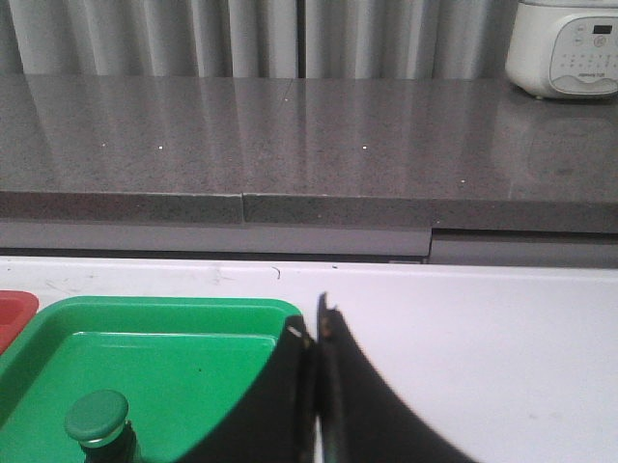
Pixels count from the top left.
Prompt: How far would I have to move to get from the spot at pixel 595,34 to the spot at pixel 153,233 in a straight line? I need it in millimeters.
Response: approximately 779 millimeters

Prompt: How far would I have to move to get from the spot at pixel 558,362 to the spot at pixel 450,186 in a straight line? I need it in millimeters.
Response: approximately 220 millimeters

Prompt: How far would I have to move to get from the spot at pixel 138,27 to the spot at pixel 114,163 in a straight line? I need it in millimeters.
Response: approximately 622 millimeters

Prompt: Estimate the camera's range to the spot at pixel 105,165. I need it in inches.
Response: approximately 25.0 inches

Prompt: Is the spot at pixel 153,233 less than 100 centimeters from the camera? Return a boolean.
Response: true

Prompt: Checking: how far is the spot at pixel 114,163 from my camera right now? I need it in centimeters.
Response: approximately 64.1 centimeters

